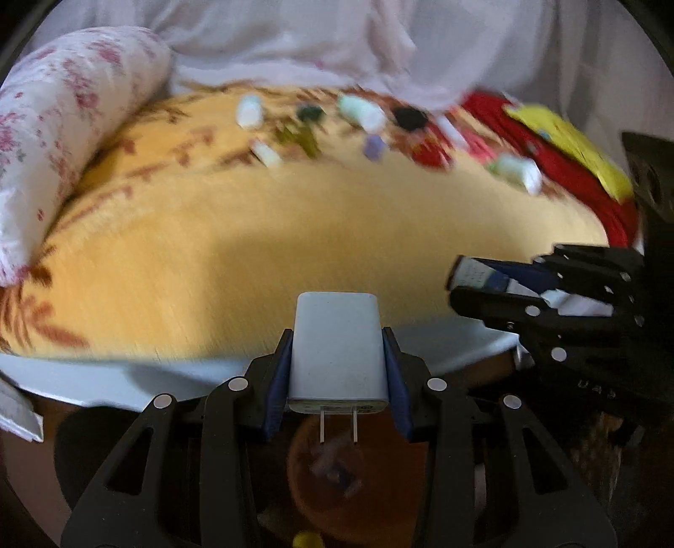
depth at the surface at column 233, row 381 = 7.6 cm
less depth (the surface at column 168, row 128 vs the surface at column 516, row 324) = the surface at column 516, row 324
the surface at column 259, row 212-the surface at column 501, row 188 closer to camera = the surface at column 259, row 212
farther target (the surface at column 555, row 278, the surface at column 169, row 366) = the surface at column 169, row 366
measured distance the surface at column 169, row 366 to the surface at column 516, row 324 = 20.7 cm
